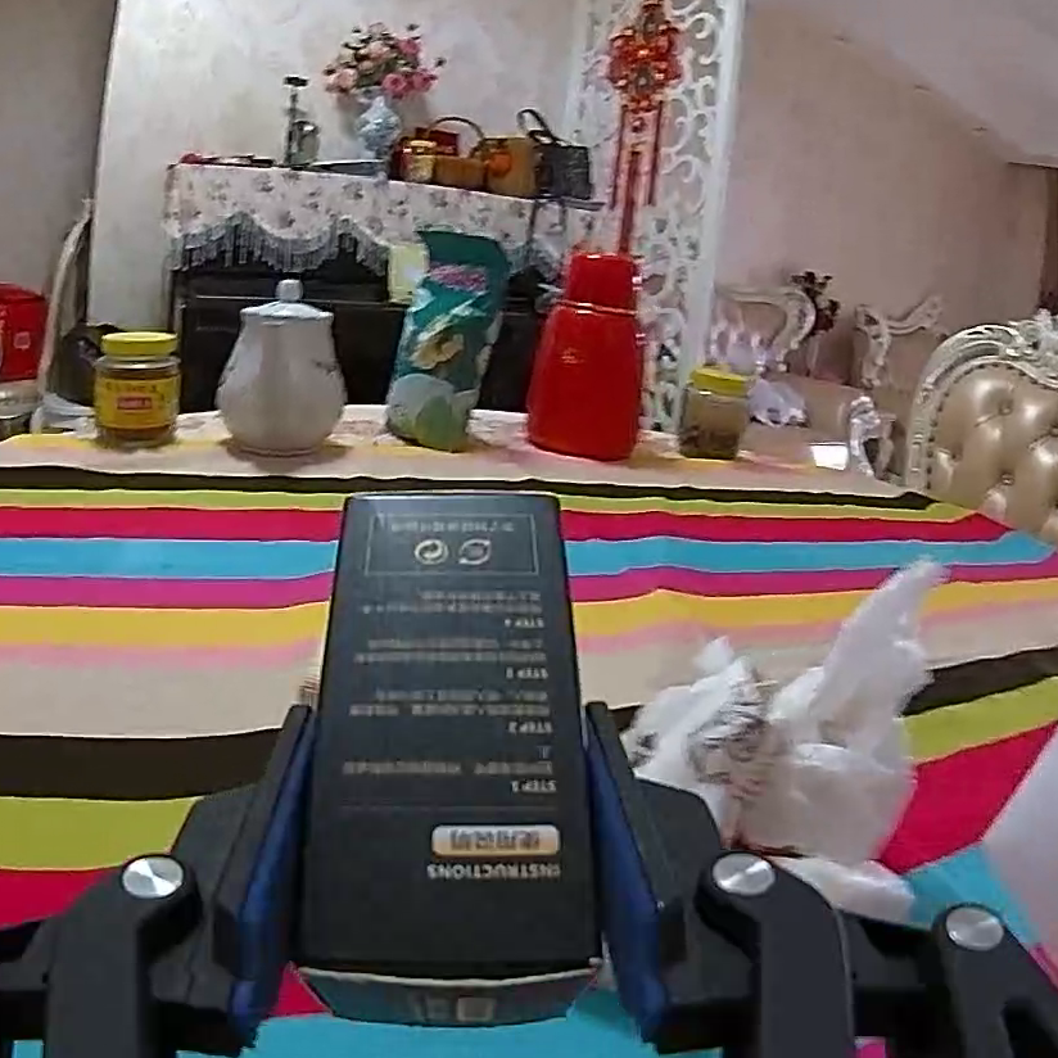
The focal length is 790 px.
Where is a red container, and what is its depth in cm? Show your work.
Position in the image: (578, 405)
Edges: (538, 351), (642, 359)
Size in the image = √((642 - 538)² + (359 - 351)²) = 104 px
Actual size ≈ 12.1 cm
Depth = focal length × actual size / size in the image = 790 × 12.1 / 104 = 91.9 cm
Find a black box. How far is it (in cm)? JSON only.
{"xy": [450, 875], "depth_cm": 9.3}
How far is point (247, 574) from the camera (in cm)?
50.1
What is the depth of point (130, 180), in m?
2.314
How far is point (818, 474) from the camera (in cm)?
97.7
